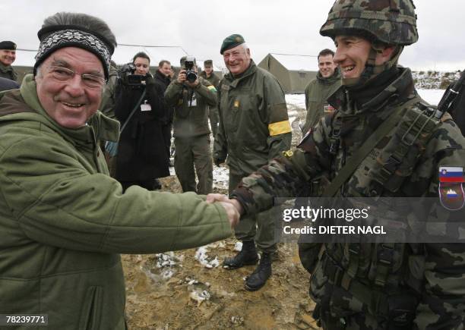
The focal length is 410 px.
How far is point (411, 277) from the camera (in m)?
1.59
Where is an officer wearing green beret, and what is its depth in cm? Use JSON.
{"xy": [250, 146], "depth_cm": 293.0}
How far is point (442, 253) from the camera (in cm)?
150.4
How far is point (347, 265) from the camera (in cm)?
170.7
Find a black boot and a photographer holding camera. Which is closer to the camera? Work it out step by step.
Black boot: at (260, 274), depth ~ 280.2 cm
Photographer holding camera: at (139, 127), depth ~ 356.2 cm
Comparison: 280.2 < 356.2
Closer to the camera: black boot
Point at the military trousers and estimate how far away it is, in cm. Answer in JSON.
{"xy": [255, 224], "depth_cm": 309.7}
